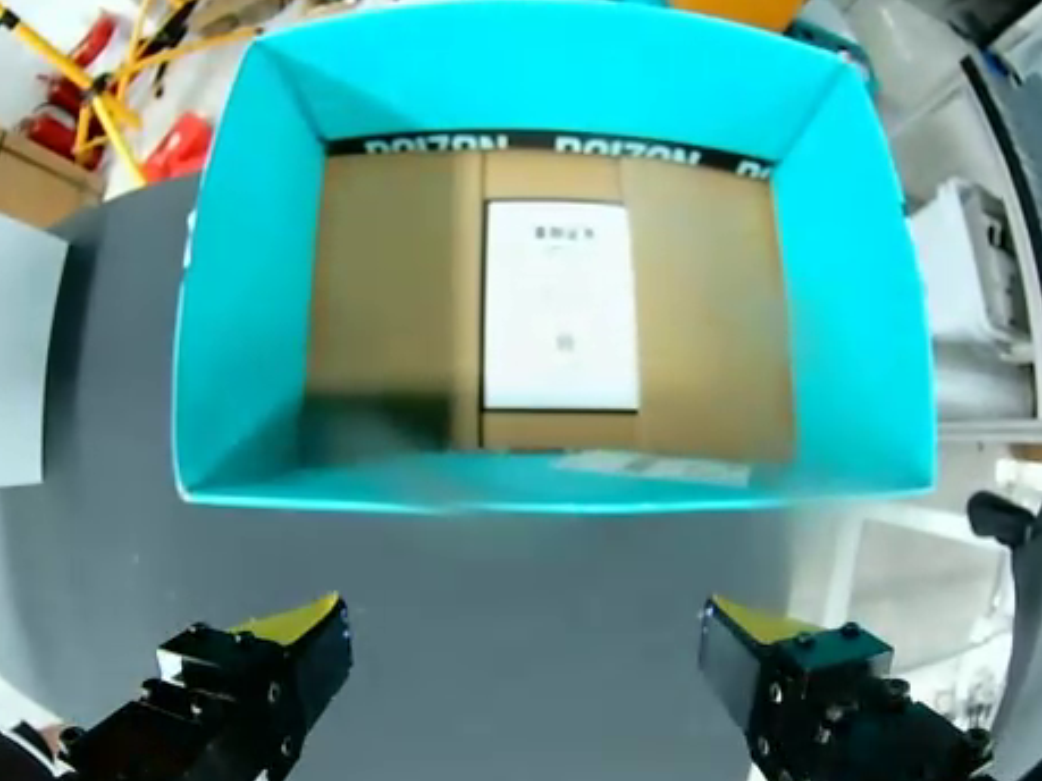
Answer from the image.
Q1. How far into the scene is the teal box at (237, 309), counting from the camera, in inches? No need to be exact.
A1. About 9 inches.

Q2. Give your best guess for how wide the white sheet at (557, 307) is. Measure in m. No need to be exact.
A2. Looks like 0.11 metres.

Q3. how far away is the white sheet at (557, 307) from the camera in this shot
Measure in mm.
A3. I'd estimate 345 millimetres.

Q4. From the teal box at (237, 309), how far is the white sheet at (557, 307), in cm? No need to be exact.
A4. Roughly 22 centimetres in a straight line.

